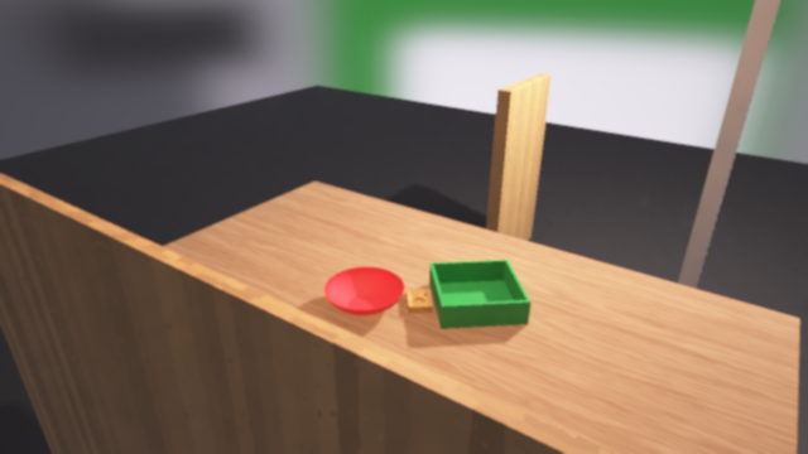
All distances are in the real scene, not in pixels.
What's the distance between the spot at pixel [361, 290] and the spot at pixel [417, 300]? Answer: About 0.129 m
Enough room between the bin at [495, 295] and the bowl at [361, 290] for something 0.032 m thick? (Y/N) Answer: Y
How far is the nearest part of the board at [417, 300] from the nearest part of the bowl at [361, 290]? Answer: About 0.021 m
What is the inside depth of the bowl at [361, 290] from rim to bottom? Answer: About 0.045 m
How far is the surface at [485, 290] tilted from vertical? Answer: About 90 degrees
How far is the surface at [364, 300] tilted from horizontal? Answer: About 2 degrees
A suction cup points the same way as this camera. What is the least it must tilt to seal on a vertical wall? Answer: About 26 degrees
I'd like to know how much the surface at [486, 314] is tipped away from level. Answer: About 90 degrees
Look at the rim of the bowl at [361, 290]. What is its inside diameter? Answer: About 0.164 m
